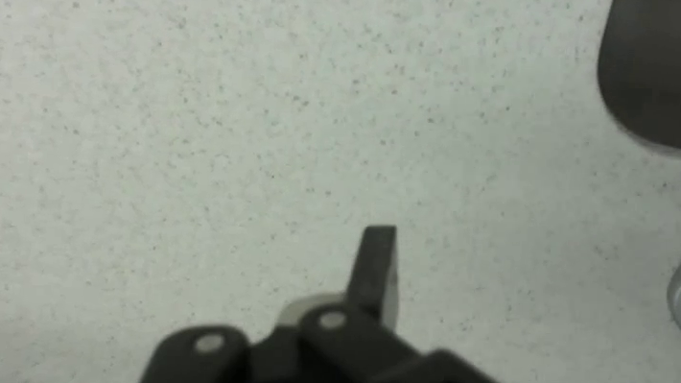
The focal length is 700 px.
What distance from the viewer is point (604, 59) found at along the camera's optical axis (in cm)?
27.2

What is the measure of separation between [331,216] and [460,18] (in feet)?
0.378

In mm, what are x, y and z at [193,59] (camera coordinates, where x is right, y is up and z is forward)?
(-61, 56, 306)

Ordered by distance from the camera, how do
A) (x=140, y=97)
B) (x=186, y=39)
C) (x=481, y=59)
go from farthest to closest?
1. (x=140, y=97)
2. (x=186, y=39)
3. (x=481, y=59)

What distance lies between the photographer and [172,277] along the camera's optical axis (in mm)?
378

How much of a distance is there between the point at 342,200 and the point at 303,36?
8.0 centimetres

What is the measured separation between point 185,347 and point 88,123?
24.7 cm

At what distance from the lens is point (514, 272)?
1.087 ft

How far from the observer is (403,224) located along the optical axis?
0.330 meters

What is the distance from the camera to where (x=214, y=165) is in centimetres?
33.4

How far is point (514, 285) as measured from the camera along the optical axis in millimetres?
336

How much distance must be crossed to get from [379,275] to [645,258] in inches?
8.78

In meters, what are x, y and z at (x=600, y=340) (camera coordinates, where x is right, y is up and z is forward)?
(0.131, -0.075, 0.343)

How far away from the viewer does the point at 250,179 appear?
0.334m

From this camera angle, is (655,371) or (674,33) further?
(674,33)

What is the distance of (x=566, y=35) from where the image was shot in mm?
264

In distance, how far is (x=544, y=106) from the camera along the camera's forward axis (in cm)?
28.2

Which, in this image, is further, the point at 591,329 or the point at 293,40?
the point at 591,329

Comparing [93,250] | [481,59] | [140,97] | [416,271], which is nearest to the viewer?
[481,59]

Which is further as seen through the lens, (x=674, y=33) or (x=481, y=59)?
(x=674, y=33)

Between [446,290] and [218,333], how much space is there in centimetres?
24.3

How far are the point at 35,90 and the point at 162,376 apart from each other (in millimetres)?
259

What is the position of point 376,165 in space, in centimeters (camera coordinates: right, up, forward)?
(1.7, 1.2, 31.5)
